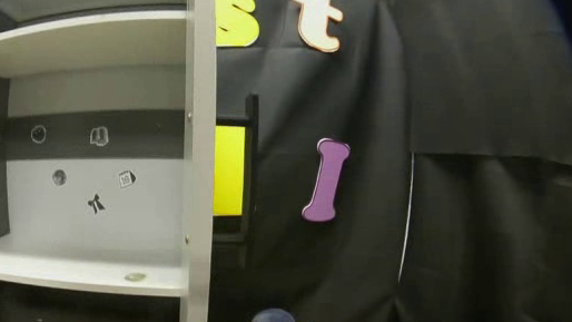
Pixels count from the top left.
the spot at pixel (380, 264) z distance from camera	1.131m
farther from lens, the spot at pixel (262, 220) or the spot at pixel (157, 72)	the spot at pixel (262, 220)
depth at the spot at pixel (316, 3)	1.100m
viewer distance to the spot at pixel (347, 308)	1.102m
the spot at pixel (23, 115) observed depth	0.562m
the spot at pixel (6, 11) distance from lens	0.478m
